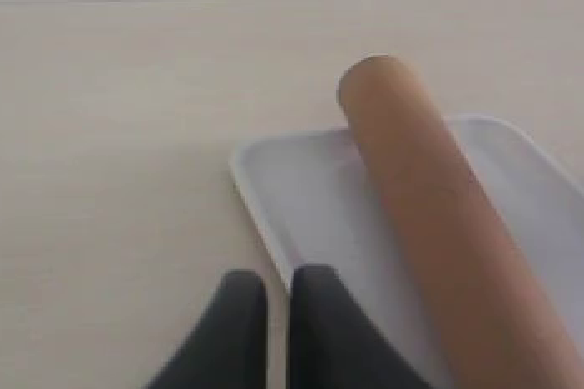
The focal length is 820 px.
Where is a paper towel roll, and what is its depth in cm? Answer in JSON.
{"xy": [516, 364], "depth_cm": 31.2}
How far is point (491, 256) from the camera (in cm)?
35.2
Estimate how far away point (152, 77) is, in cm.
56.8
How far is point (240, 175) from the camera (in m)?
0.46
